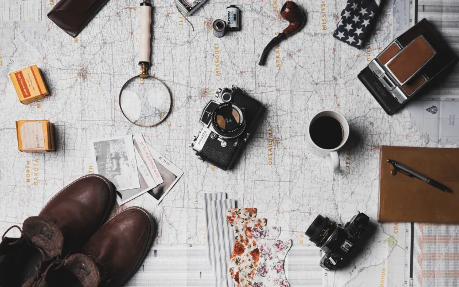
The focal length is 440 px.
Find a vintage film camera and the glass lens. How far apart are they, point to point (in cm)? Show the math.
Vintage film camera: at (226, 127), depth ≈ 79.9 cm
Glass lens: at (145, 101), depth ≈ 86.0 cm
Gap in the image plane ≈ 16.9 cm
Depth gap = 86.0 - 79.9 = 6.1 cm
Distance = sqrt(gap in the image plane^2 + depth gap^2) = sqrt(16.9^2 + 6.1^2) = 18.0 cm
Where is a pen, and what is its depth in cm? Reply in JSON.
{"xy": [417, 175], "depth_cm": 80.5}
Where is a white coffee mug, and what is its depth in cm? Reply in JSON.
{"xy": [332, 151], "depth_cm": 77.5}
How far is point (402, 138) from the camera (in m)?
0.85
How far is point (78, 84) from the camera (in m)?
0.87
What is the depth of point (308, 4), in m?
0.86
